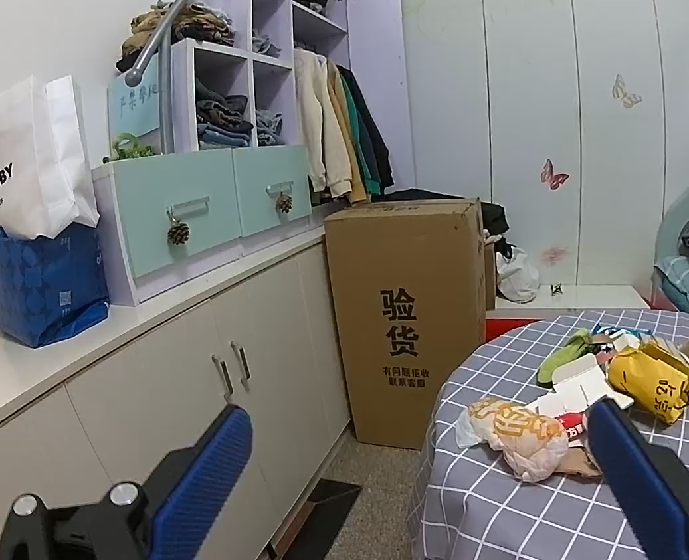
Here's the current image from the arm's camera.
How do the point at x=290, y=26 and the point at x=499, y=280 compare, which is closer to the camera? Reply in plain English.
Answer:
Should be the point at x=290, y=26.
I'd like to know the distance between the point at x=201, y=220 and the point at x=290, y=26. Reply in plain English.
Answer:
Looks like 0.80 meters.
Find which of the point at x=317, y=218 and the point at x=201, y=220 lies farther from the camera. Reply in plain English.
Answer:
I think the point at x=317, y=218.
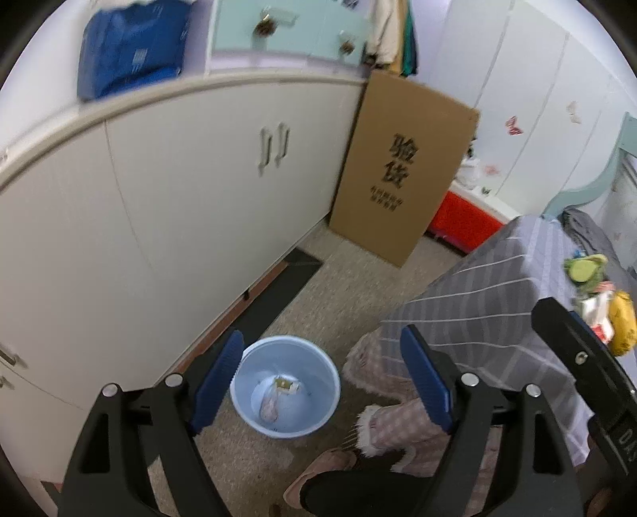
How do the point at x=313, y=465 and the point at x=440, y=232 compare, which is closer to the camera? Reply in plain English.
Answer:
Should be the point at x=313, y=465.
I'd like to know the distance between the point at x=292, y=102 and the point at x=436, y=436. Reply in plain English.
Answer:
Looks like 0.73 meters.
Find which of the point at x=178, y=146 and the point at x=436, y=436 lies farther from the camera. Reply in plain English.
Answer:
I think the point at x=178, y=146.
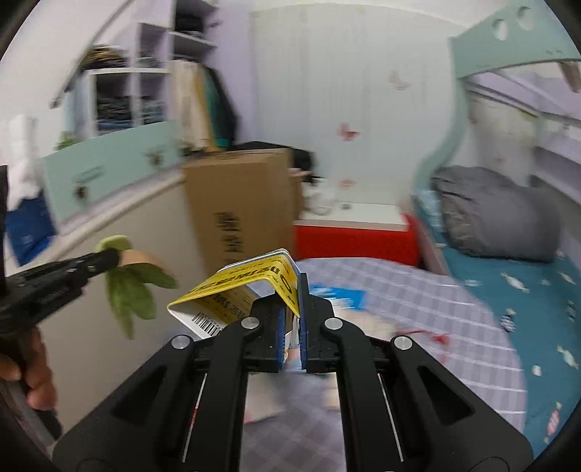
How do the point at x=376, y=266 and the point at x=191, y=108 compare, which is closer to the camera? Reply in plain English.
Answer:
Should be the point at x=376, y=266.
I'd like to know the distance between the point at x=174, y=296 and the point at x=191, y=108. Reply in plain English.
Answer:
Looks like 0.96 meters.
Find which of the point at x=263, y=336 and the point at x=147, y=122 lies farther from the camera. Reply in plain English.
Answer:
I think the point at x=147, y=122.
